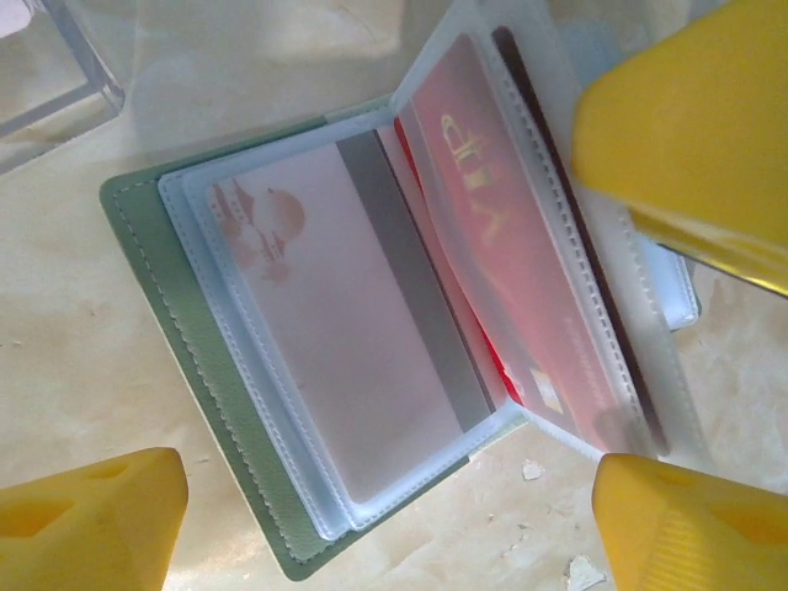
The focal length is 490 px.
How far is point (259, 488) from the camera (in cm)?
11.6
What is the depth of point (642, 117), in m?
0.063
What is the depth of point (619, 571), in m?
0.086
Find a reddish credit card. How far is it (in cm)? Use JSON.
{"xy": [477, 166], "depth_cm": 10.0}
